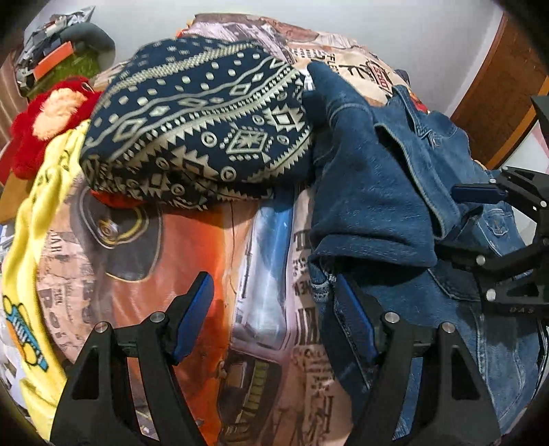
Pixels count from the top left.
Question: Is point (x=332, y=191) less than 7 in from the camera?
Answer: Yes.

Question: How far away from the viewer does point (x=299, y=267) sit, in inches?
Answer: About 6.5 in from the camera.

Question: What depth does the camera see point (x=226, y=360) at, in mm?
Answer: Maybe 137 mm.

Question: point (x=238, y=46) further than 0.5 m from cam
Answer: No.

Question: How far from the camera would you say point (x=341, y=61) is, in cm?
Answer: Estimated at 42.4 cm.

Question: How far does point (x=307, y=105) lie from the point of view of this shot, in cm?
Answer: It's about 18.2 cm away.

